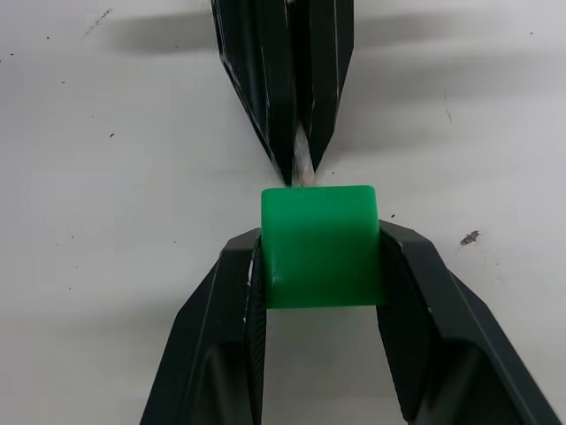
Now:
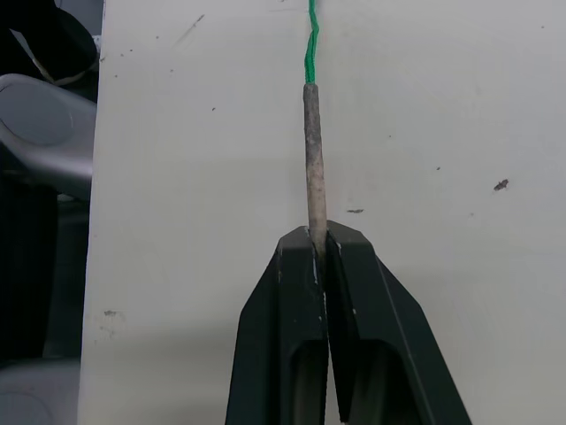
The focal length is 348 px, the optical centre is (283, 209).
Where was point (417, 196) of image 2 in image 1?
hidden
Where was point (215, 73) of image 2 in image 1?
[120, 85]
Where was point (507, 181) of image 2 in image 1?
[477, 233]
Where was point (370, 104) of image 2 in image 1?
hidden
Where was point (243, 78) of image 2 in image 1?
[155, 92]
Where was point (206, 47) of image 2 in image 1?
[112, 50]
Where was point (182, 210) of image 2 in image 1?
[65, 264]
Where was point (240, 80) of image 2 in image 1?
[150, 94]
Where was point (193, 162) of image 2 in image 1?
[83, 202]
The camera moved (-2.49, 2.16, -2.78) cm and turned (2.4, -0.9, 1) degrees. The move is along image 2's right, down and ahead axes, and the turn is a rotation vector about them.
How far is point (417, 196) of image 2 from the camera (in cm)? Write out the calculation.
Match in image 1: hidden, so can't triangulate
Depth by eye ≈ 12.9 cm
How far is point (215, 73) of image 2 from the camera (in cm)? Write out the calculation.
Match in image 1: (120, 85)
Lens distortion: small
Corrected for the turn = (120, 85) rotated by (-2.4, 0.9, -1) degrees = (127, 105)
Disparity in x = 127 − 215 = -88 px
Pixels from centre = 127 − 283 = -156 px
Depth = (focal length × move right − pixels from centre × move ahead) ÷ disparity = (348 × (-2.49) − (-156) × (-2.78)) ÷ (-88) = (-866.52 − 433.68) ÷ (-88) = -1300.2 ÷ (-88) = 14.8 cm
